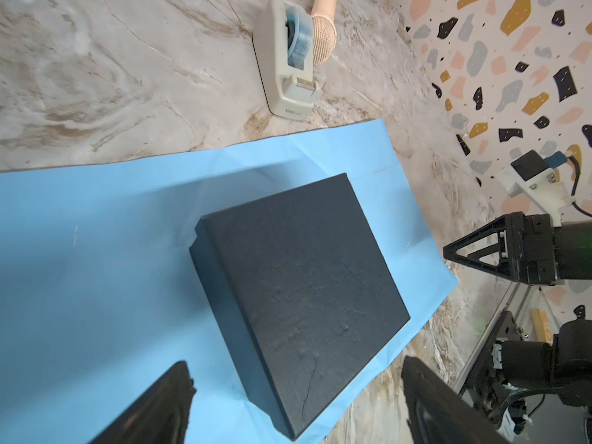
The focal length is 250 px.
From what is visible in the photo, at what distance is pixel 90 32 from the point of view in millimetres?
220

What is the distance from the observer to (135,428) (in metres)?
0.063

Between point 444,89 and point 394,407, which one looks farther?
point 444,89

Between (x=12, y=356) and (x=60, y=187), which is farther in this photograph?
(x=60, y=187)

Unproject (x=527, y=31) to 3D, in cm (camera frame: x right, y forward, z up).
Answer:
(45.3, 50.2, 34.8)

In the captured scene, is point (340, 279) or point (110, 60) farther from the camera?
point (110, 60)

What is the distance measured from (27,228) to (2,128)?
0.220ft

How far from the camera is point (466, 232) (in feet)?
1.522

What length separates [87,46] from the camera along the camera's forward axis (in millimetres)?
215

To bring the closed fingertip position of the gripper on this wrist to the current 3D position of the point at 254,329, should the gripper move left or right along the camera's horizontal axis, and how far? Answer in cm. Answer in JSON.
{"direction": "left", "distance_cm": 2.4}

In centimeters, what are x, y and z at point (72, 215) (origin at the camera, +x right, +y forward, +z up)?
(-15.5, 17.4, 0.4)

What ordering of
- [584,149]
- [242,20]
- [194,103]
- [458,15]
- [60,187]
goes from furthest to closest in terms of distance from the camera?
1. [458,15]
2. [584,149]
3. [242,20]
4. [194,103]
5. [60,187]

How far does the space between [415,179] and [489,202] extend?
0.334m

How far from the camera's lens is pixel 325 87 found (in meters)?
0.368

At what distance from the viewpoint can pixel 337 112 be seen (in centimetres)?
36.6

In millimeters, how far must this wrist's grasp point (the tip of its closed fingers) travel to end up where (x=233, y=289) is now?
67

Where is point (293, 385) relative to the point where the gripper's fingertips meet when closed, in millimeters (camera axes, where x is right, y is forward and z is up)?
(-1, 50, -34)

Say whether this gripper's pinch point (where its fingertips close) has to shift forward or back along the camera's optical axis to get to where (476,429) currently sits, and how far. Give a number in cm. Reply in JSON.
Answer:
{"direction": "back", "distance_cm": 3.4}

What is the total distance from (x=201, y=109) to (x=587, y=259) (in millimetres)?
406

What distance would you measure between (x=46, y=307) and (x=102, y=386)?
0.058 metres

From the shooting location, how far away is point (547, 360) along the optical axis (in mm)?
328

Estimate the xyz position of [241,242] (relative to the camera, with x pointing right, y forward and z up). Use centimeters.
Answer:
(-3.4, 15.3, -1.2)

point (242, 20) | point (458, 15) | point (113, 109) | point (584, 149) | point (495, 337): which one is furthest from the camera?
point (458, 15)

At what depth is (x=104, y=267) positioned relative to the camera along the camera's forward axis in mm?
174

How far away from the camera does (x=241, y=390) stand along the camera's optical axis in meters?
0.193

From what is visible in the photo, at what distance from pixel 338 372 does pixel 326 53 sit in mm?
348

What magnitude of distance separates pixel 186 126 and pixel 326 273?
182mm
